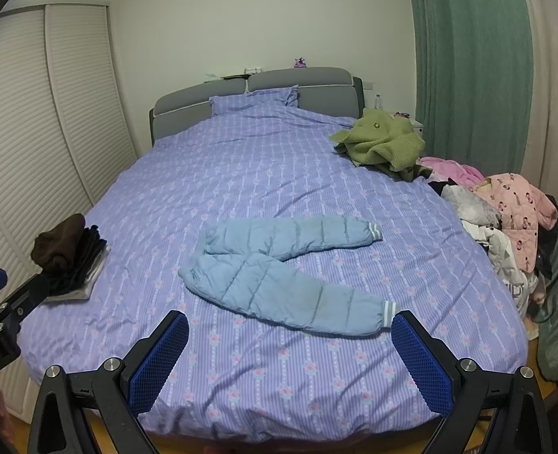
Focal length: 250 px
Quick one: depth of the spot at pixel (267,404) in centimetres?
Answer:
about 36.9 centimetres
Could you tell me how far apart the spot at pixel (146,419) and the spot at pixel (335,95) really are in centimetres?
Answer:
about 219.6 centimetres
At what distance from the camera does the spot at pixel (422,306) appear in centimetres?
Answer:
about 47.9 centimetres
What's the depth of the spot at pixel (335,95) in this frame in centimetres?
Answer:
about 177.0 centimetres
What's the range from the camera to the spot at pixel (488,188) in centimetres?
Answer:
about 86.3 centimetres
